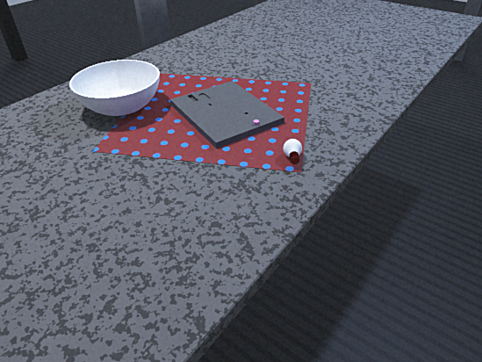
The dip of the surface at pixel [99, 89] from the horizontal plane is 49 degrees.
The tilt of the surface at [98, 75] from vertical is 21 degrees.
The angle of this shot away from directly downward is 50 degrees.
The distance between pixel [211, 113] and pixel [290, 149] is 210 mm.
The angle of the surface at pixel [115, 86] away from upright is 45 degrees.
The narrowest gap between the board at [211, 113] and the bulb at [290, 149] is 81 mm.
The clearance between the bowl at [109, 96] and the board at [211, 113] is 35 mm.
